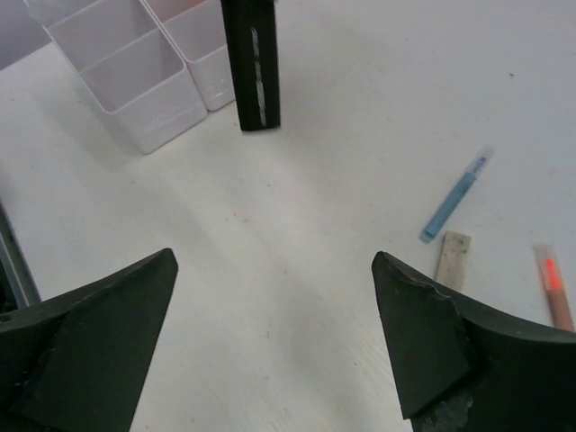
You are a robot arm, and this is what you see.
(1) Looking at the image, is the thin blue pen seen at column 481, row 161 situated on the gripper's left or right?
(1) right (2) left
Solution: 1
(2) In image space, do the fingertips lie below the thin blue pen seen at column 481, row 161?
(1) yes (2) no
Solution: 1
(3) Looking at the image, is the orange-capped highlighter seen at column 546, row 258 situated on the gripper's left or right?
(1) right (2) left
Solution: 1
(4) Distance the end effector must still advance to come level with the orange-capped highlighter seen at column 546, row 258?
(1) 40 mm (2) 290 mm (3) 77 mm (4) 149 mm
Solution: 3
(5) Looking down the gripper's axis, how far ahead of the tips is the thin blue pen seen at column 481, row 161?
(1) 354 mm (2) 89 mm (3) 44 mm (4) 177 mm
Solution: 4
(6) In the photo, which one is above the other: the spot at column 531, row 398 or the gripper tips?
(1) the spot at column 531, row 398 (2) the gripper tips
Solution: 2
